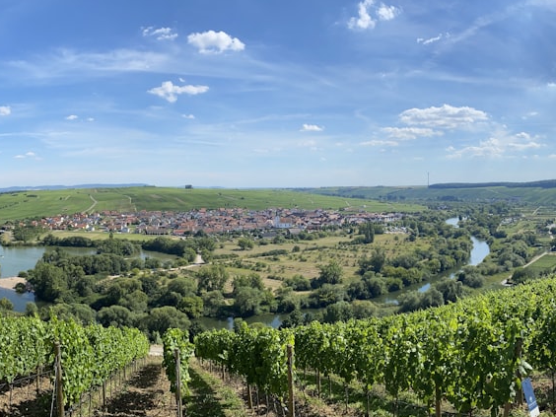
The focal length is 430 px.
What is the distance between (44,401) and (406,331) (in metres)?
11.2

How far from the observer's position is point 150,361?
33.5 m

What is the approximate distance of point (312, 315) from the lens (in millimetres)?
73391

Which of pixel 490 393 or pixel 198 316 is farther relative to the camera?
pixel 198 316

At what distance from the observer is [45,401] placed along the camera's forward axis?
12.3m

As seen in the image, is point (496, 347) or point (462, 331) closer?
point (496, 347)

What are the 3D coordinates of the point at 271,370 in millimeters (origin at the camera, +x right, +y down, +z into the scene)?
(-285, 4813, 12747)

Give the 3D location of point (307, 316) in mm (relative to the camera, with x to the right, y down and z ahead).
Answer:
(4295, 18419, 73677)

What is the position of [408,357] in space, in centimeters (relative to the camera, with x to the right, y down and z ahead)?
(321, 381, 1151)

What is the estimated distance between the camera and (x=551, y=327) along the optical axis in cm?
1264

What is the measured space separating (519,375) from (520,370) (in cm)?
49

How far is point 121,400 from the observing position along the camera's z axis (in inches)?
639

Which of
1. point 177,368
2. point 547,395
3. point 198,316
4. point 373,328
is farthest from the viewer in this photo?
point 198,316

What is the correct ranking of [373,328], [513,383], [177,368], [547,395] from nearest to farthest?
[513,383], [177,368], [547,395], [373,328]

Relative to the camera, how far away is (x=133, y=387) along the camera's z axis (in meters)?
20.0

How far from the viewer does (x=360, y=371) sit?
14127 millimetres

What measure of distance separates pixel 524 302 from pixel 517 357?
43.5ft

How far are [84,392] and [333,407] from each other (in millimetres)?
8447

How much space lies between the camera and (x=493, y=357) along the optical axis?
9.21m

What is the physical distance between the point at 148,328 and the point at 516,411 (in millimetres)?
57926

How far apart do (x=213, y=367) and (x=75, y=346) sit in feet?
65.1

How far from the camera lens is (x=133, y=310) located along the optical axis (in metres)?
71.5
